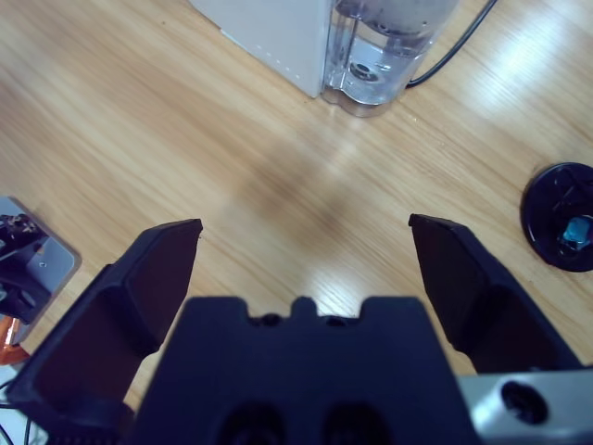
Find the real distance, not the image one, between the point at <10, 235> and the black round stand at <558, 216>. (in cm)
About 51.4 centimeters apart.
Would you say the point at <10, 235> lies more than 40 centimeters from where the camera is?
No.
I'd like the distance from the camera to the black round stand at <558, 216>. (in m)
Maybe 0.262 meters.
